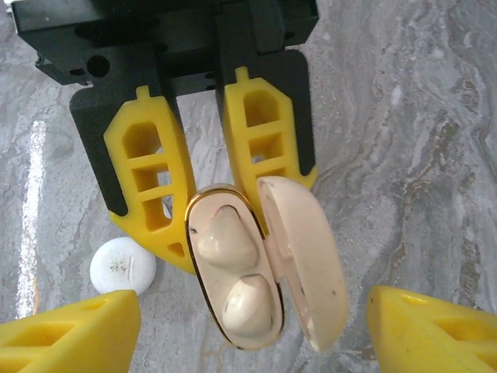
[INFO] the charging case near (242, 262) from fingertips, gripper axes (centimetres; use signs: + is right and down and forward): (-0.3, -1.8, -0.3)
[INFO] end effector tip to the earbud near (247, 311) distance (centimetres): 1.1
